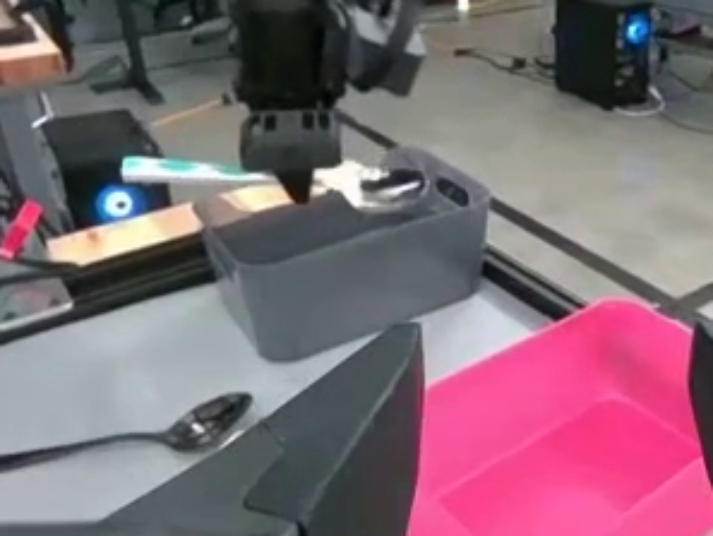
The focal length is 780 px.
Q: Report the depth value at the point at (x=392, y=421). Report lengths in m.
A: 0.08
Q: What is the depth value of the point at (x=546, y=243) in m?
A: 2.45
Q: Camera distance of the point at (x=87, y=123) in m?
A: 2.36
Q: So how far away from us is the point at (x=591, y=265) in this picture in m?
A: 2.30
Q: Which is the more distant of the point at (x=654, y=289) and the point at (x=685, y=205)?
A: point at (x=685, y=205)
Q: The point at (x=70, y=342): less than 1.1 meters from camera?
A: Yes
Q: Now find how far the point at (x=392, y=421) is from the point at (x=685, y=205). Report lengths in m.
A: 2.75
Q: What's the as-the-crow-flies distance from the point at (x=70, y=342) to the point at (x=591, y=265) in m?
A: 1.92
